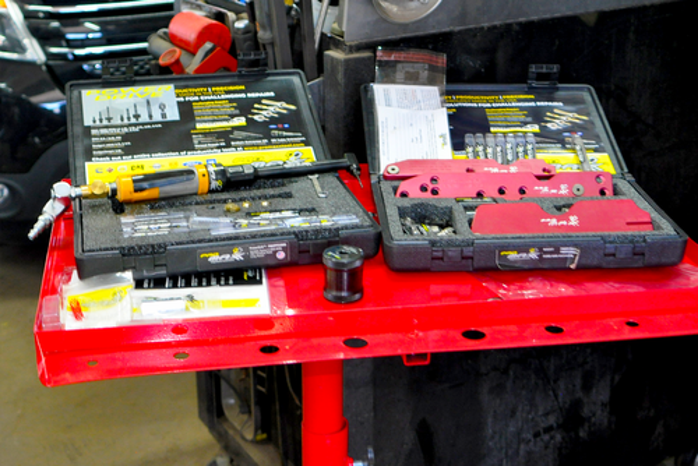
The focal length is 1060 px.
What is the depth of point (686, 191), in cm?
180.1
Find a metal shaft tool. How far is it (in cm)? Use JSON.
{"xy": [182, 184], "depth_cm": 144.4}
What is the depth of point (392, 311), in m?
1.30
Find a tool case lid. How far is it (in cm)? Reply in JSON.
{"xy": [518, 117], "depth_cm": 162.5}
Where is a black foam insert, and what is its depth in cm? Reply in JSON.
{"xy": [466, 214], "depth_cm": 144.1}
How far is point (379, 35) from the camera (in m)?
1.64
